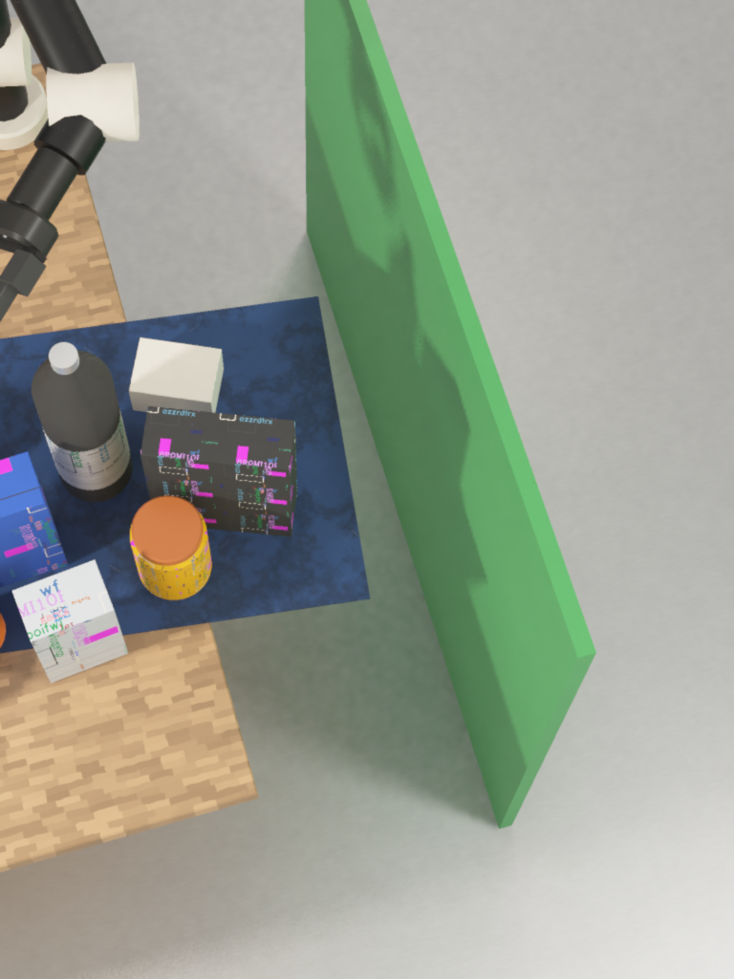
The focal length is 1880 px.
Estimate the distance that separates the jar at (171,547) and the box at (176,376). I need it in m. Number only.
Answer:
0.25
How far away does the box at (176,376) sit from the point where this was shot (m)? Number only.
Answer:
2.22
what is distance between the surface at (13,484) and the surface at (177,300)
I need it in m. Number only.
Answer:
1.07
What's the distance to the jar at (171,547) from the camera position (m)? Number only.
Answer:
2.07
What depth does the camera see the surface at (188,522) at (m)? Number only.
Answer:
2.08
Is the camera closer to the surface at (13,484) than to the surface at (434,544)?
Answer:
Yep.
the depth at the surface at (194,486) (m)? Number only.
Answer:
2.09
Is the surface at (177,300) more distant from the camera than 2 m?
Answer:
Yep.
